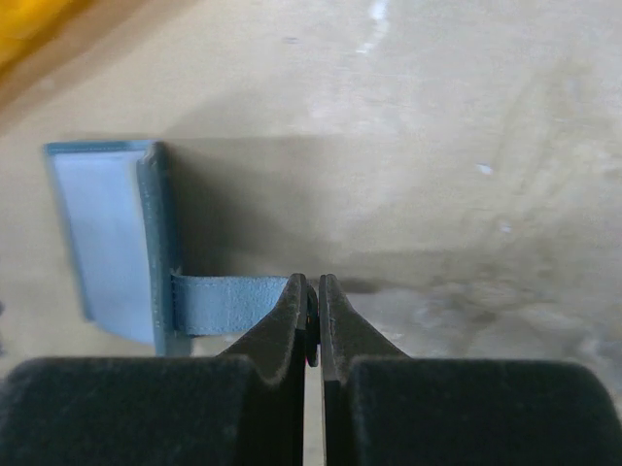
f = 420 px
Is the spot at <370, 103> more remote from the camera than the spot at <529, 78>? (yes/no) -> yes
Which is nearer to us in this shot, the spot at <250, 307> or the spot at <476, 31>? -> the spot at <476, 31>
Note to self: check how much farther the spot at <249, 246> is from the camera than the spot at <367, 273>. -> 2.6 cm
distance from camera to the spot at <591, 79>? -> 10.9 cm
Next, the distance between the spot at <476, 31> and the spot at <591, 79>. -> 3.3 cm
